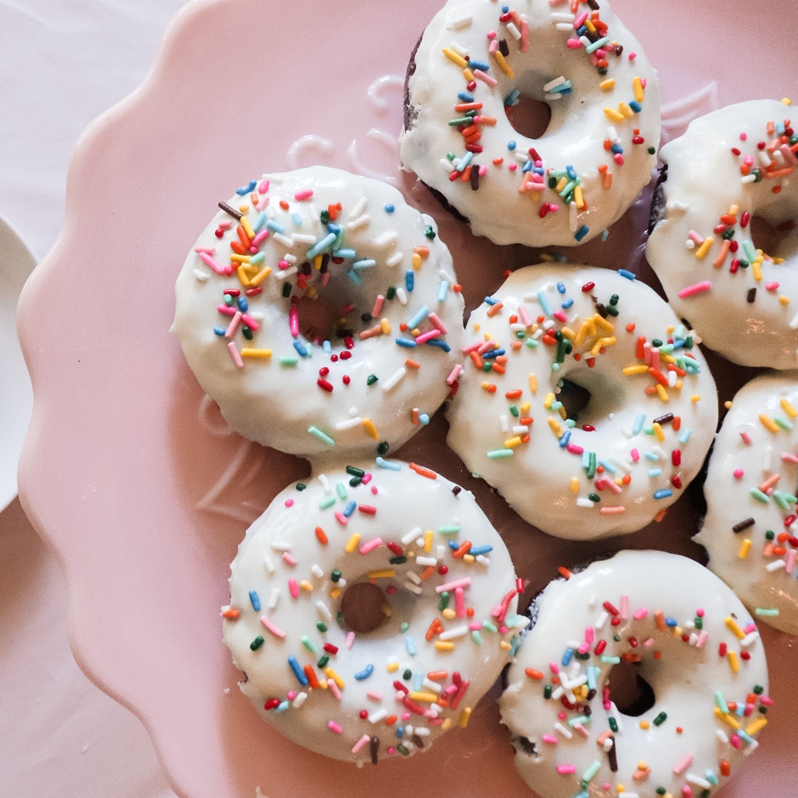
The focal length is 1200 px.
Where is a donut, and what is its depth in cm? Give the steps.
Position in the image: (390, 613)
Edges: (294, 740), (448, 482)
Apparent size = sqrt((448 - 294)^2 + (740 - 482)^2) = 300 px
Real size ≈ 7.6 cm
Distance = focal length * real size / apparent size = 1200 * 7.6 / 300 = 30.4 cm
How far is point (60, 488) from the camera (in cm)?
30.5
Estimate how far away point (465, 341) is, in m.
0.319
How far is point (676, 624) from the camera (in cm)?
32.1
